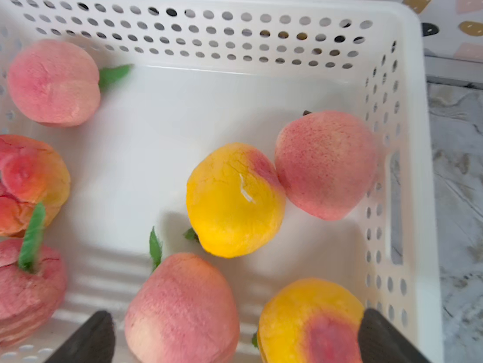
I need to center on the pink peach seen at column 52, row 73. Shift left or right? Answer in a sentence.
To grasp the pink peach seen at column 52, row 73, the jaws have to slide left.
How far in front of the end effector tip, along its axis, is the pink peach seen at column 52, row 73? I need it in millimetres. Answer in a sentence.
The approach-axis offset between the TCP and the pink peach seen at column 52, row 73 is 163 millimetres.
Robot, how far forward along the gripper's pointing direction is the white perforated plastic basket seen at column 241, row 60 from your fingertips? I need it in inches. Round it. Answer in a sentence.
Projected onto the approach axis, the distance from the fingertips to the white perforated plastic basket seen at column 241, row 60 comes to 8 inches.
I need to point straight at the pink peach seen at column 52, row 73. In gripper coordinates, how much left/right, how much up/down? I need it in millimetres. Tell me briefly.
It's 142 millimetres left and 42 millimetres up.
